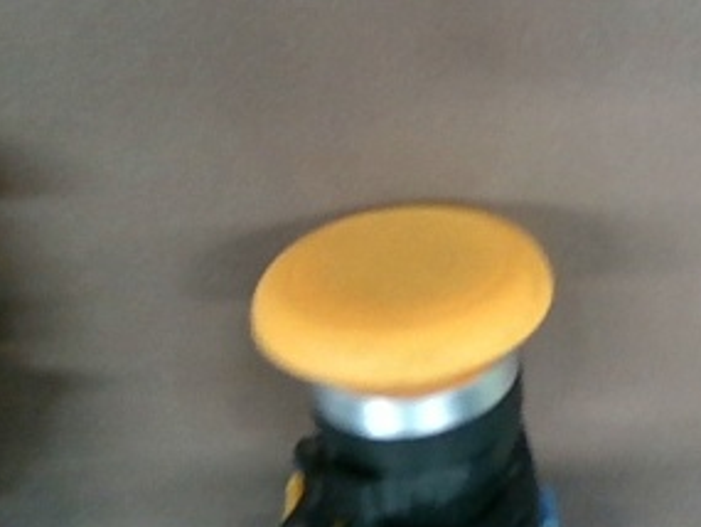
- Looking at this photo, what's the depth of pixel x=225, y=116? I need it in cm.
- Roughly 13.7 cm.
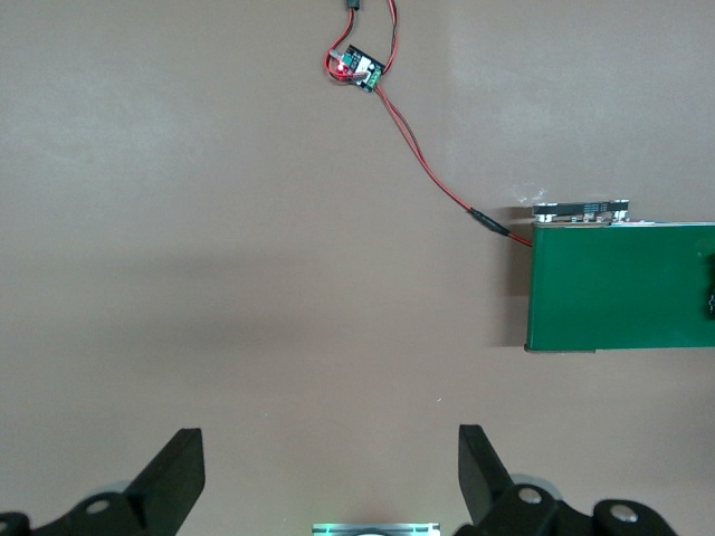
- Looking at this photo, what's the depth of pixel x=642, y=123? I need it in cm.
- Roughly 52.5 cm.
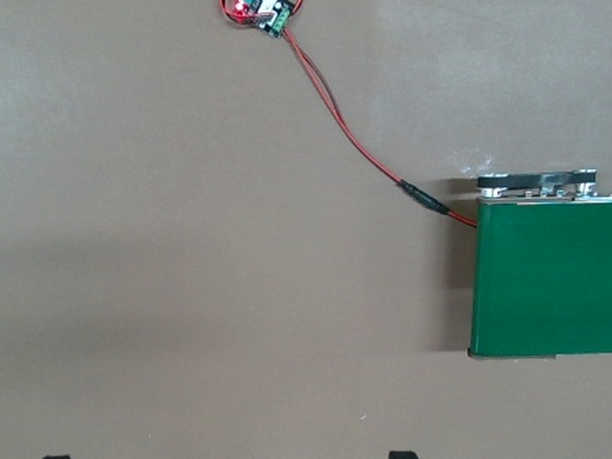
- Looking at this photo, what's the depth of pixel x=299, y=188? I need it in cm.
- Roughly 55.9 cm.
